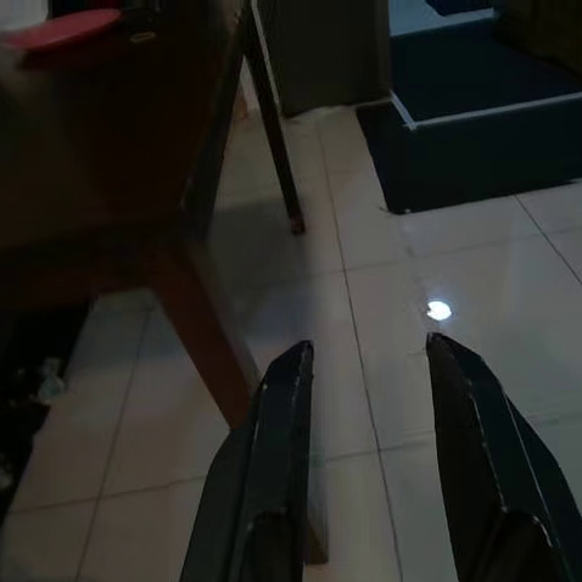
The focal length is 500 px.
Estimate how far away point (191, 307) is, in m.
0.431
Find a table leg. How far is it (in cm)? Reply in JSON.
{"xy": [194, 298], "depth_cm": 42.5}
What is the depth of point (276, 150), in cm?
133.8
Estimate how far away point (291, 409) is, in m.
0.082
